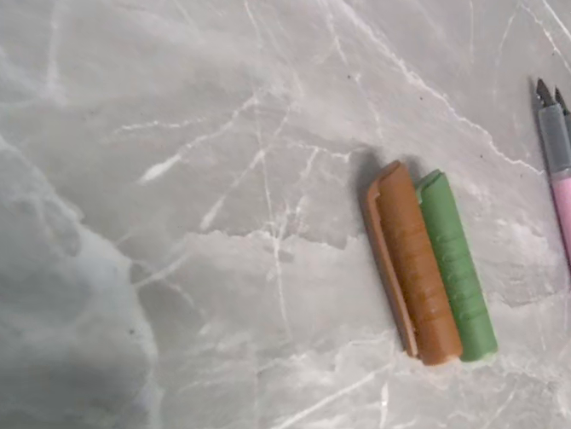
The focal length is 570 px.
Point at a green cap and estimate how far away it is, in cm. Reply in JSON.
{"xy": [457, 264], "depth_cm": 18.1}
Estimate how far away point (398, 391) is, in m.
0.169
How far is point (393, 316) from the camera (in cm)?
17.4
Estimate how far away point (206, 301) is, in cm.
13.4
